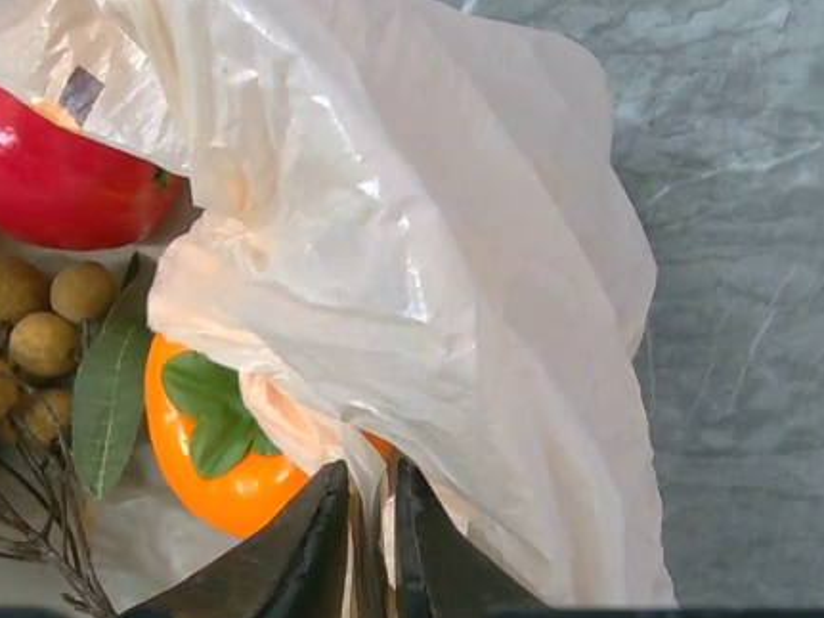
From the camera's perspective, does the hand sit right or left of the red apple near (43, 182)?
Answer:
right
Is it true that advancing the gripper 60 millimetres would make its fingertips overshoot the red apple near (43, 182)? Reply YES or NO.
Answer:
NO
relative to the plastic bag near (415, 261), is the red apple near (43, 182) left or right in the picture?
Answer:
left
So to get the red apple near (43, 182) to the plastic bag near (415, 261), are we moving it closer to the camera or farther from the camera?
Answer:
closer
